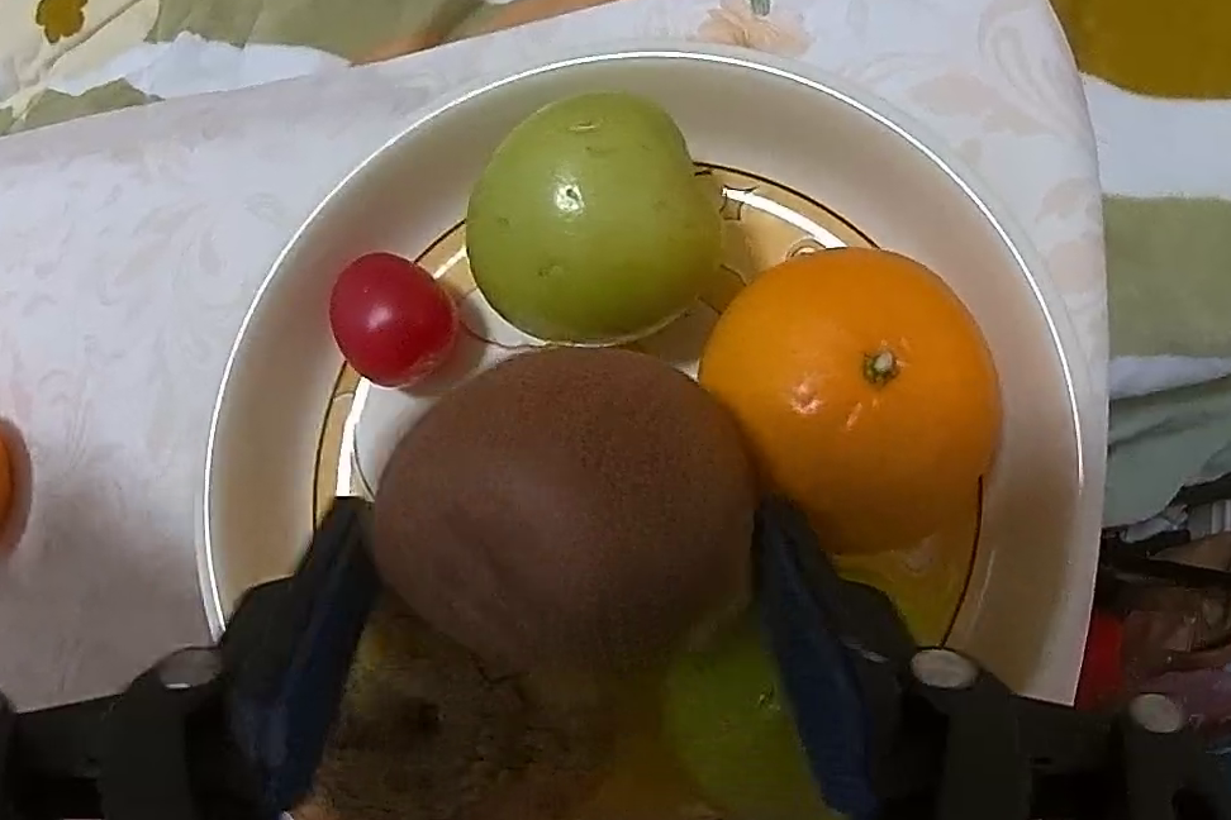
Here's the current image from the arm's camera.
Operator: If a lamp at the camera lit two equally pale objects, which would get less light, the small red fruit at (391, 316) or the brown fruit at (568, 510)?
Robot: the small red fruit
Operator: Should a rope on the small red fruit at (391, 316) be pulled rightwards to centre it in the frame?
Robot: yes
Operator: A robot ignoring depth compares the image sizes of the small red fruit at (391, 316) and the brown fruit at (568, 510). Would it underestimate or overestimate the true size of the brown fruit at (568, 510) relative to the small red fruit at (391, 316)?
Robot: overestimate
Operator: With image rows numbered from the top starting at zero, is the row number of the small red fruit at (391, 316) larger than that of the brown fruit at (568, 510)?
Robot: no
